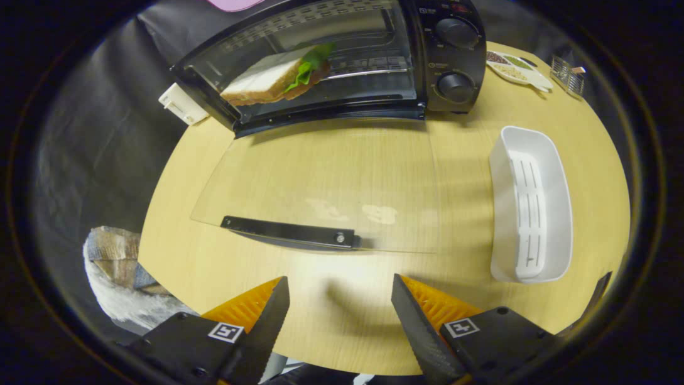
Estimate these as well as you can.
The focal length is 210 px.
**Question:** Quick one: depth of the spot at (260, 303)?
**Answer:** around 0.098 meters

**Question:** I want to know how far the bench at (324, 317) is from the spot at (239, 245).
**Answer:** around 0.153 meters

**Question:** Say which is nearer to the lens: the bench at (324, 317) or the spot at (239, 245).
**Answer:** the bench at (324, 317)

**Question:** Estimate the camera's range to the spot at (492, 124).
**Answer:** around 0.196 meters

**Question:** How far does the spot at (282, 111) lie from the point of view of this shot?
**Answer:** around 0.265 meters

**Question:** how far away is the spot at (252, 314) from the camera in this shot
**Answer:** around 0.083 meters

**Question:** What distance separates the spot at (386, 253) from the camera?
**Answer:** around 0.185 meters

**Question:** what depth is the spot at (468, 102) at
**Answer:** around 0.168 meters

